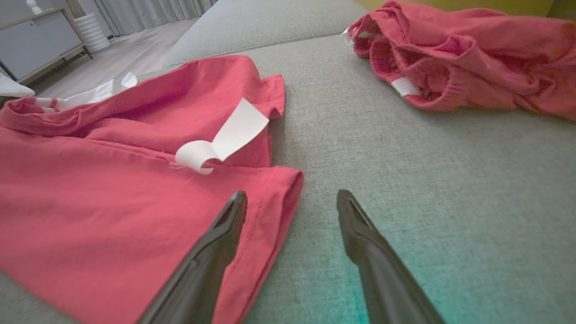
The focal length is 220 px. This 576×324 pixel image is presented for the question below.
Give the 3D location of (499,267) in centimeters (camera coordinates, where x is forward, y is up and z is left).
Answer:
(9.2, -3.8, -9.1)

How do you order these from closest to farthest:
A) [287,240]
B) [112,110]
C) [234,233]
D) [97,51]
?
[234,233] < [287,240] < [112,110] < [97,51]

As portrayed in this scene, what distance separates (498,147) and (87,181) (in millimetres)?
263

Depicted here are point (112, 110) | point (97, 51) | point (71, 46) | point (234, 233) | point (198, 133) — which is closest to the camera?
point (234, 233)

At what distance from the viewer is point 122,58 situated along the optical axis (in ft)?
6.730

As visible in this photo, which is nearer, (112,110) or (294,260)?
(294,260)

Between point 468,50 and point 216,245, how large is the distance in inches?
6.04

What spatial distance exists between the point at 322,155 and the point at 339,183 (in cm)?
2.4

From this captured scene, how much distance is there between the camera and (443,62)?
0.128m

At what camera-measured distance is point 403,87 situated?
6.43 inches

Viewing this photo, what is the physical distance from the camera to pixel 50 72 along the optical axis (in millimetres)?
2059

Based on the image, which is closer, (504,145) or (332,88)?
(504,145)

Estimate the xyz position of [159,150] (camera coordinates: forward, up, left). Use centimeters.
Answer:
(15.0, 2.0, 8.8)

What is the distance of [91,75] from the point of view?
184.8cm

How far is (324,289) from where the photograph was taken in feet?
0.317

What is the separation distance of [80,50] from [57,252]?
3.262 metres

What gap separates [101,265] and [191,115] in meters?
0.121

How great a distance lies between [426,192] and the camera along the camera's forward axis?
4.64 inches

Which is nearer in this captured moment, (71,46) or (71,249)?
(71,249)

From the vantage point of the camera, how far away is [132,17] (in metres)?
2.928

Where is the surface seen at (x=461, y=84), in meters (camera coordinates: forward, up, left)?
(0.127, 0.056, -0.101)

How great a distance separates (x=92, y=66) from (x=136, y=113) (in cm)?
273.5

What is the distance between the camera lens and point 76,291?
0.341 ft
